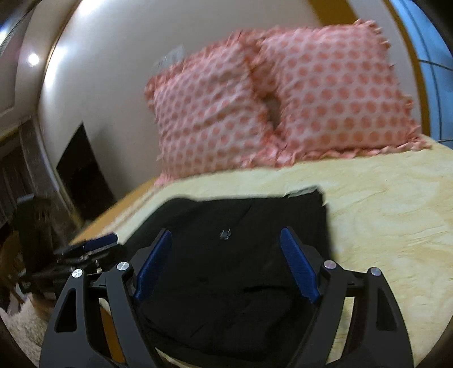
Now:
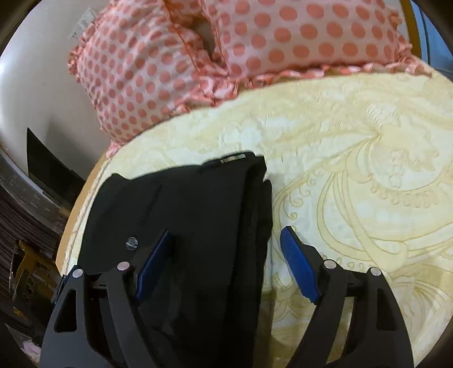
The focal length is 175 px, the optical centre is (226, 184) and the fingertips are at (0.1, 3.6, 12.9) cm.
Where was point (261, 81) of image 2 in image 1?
[311, 156]
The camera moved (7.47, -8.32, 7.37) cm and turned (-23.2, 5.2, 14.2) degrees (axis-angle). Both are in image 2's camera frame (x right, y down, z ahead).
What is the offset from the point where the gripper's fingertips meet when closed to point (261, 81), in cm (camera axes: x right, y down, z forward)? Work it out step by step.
In image 1: (311, 156)
Lens distortion: too large to triangulate
Depth ≈ 27.0 cm
Right of the camera ≈ 6.3 cm
Down from the camera ≈ -18.4 cm
Offset = (right, down, depth) - fingertips = (6.3, -18.4, 27.0) - (0.1, 3.6, 12.9) = (6.2, -22.0, 14.1) cm
Would the fingertips close on that exact spot? no
